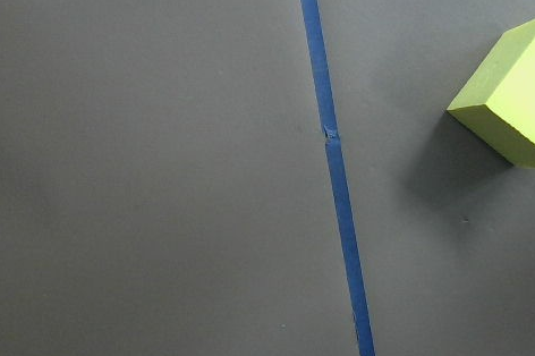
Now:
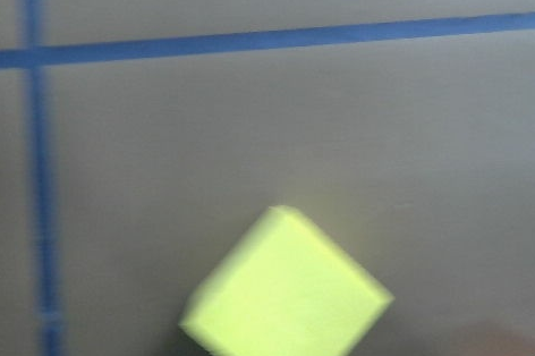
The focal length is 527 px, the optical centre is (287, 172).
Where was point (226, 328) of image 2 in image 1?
[511, 108]
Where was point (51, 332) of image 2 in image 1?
[330, 147]
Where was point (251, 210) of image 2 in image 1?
[483, 38]
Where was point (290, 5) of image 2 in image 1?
out of view
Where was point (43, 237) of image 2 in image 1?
[318, 71]
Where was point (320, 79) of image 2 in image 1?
out of view
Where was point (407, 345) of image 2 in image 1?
out of view
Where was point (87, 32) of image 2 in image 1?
out of view
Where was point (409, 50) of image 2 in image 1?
out of view
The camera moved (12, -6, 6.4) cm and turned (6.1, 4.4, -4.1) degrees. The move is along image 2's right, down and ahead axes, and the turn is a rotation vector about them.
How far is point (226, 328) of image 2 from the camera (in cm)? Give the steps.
Same point in image 1: (511, 108)
Lens distortion: small
Corrected for the turn = (511, 108) rotated by (-6.1, -4.4, 4.1) degrees = (465, 180)
Parallax in x = 465 − 226 = 239 px
Pixels from centre = 465 − 287 = 178 px
Depth = (focal length × move right − pixels from centre × move ahead) / parallax = (527 × 12 − 178 × 6.4) / 239 = (6324 − 1139.2) / 239 = 5184.8 / 239 = 21.7 cm
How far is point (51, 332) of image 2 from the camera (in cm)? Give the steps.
Same point in image 1: (330, 147)
Lens distortion: small
Corrected for the turn = (330, 147) rotated by (-6.1, -4.4, 4.1) degrees = (289, 205)
Parallax in x = 289 − 51 = 238 px
Pixels from centre = 289 − 287 = 2 px
Depth = (focal length × move right − pixels from centre × move ahead) / parallax = (527 × 12 − 2 × 6.4) / 238 = (6324 − 12.8) / 238 = 6311.2 / 238 = 26.5 cm
